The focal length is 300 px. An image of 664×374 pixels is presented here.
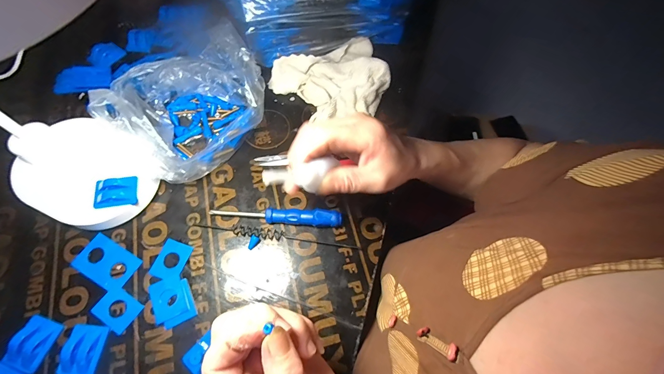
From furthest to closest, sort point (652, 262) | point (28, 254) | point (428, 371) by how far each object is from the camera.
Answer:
point (28, 254) > point (428, 371) > point (652, 262)

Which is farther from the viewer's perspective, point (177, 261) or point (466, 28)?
point (466, 28)

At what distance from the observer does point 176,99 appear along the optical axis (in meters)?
0.404

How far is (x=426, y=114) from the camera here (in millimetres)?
839

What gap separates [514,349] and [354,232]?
0.197 metres

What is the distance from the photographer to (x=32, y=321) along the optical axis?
298 millimetres

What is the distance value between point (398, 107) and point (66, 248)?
0.764 metres

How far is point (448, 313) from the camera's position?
0.762ft

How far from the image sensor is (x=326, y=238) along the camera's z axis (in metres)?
0.350

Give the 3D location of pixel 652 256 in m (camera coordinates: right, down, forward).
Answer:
(0.184, 0.040, 0.171)

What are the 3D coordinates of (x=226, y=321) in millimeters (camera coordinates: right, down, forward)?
(-68, 86, 191)

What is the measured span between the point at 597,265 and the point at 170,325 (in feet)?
1.186

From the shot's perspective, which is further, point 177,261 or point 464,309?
point 177,261

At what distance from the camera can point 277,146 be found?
0.396m

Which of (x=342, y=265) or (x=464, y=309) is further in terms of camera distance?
(x=342, y=265)

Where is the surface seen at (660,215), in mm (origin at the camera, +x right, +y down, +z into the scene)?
(200, 17, 181)

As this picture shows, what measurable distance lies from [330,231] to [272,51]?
26.9cm

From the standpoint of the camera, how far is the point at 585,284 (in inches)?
7.00

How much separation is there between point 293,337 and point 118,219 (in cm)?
25.4

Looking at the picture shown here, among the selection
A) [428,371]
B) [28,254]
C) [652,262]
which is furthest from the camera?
[28,254]

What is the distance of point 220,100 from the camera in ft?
1.332

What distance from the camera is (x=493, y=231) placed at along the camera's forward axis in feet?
0.848

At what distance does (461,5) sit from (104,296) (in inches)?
28.73
